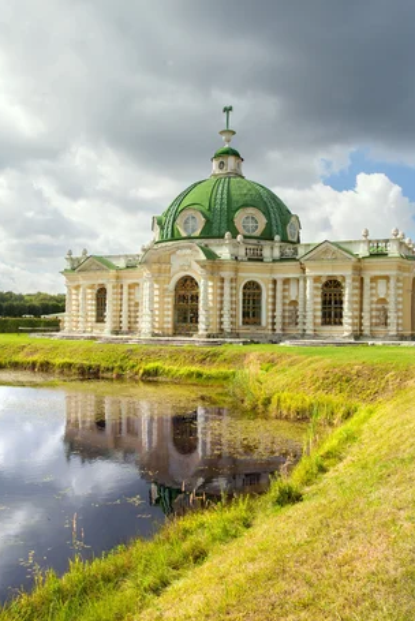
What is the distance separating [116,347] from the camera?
33906 millimetres

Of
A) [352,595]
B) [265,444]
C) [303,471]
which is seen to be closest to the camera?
[352,595]

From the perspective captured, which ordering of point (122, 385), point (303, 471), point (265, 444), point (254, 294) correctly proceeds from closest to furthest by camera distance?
point (303, 471) < point (265, 444) < point (122, 385) < point (254, 294)

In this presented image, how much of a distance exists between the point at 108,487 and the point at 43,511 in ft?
5.84

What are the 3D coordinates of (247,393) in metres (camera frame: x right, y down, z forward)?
(1.64, 3.38, 22.32)

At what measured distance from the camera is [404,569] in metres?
5.49

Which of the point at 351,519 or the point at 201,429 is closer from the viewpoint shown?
the point at 351,519

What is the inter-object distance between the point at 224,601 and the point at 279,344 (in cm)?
2773

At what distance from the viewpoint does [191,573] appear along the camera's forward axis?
24.2ft

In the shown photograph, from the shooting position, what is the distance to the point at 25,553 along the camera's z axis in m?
8.92

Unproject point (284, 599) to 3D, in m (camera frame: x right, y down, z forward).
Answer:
(0.79, 2.95, 5.55)

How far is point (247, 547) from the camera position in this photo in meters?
7.51

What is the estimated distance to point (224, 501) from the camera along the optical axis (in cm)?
1045

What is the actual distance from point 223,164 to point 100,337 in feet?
58.3

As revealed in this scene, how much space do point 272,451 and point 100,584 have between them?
8.22 m

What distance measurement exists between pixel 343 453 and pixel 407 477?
4.04 m

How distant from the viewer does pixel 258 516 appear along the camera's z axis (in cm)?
939

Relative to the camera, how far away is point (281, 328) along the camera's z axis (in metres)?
39.1

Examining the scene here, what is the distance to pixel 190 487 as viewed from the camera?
40.4 ft

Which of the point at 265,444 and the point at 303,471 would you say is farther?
the point at 265,444

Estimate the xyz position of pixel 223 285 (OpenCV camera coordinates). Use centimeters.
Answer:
(111, -172, 3872)

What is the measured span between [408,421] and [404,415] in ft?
3.34
